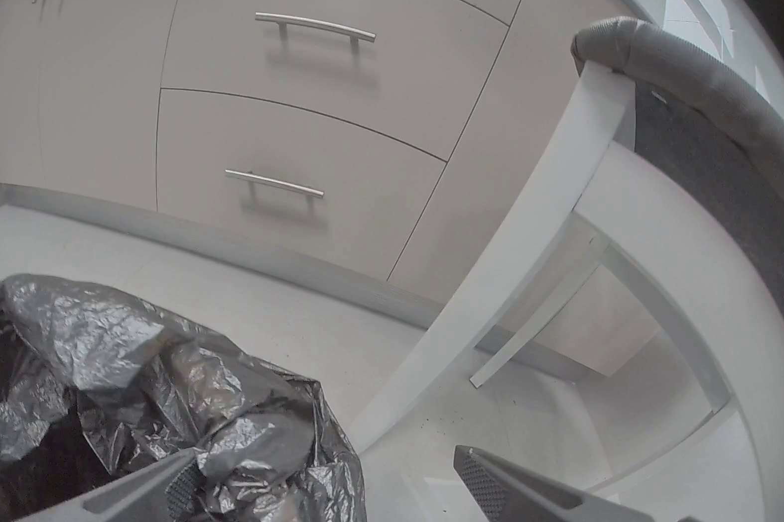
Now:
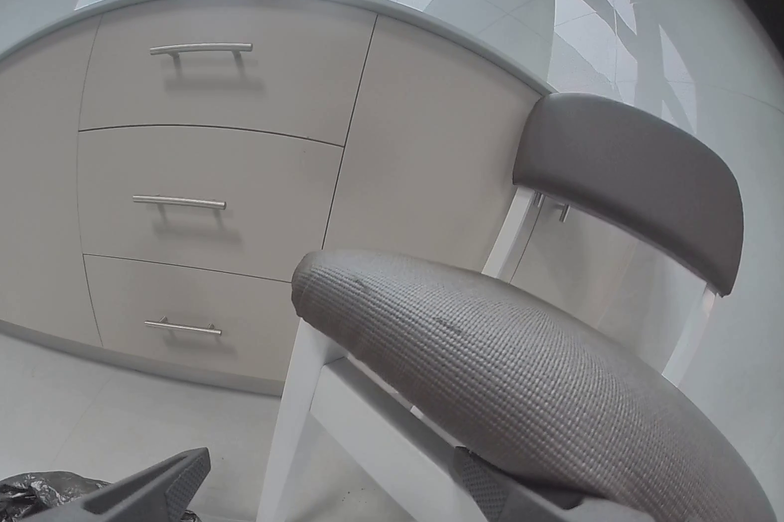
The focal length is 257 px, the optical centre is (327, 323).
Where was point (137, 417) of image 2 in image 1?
[186, 296]
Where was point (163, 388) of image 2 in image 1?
[220, 272]
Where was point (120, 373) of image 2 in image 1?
[170, 252]
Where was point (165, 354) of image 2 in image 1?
[237, 222]
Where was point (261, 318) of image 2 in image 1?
[374, 188]
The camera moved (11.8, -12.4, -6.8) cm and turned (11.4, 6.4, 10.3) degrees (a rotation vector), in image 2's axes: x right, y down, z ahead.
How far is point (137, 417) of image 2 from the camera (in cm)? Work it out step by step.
Same point in image 1: (186, 296)
Lens distortion: too large to triangulate
Depth by eye ≈ 47.5 cm
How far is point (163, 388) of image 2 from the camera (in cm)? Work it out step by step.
Same point in image 1: (220, 272)
Lens distortion: too large to triangulate
Depth by eye ≈ 56.4 cm
